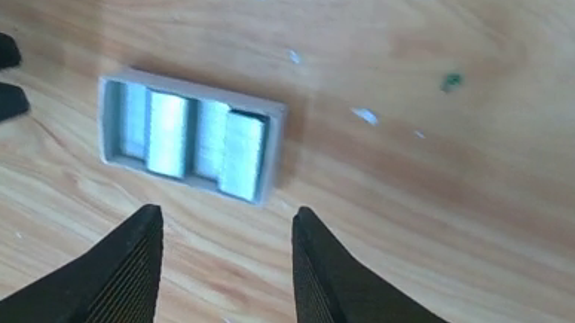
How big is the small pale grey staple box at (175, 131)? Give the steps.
Actual size ≈ 5.8 cm
Edge pixels: (98, 114), (277, 155)
Size in the image = √((277 − 98)² + (155 − 114)²) = 184 px
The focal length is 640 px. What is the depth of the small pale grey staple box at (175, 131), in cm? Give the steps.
Depth = focal length × actual size / size in the image = 640 × 5.8 / 184 = 20.2 cm
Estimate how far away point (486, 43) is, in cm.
16.3
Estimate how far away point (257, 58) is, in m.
0.189
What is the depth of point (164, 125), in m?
0.193
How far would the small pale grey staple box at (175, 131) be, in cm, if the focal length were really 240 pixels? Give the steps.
Depth = focal length × actual size / size in the image = 240 × 5.8 / 184 = 7.6 cm
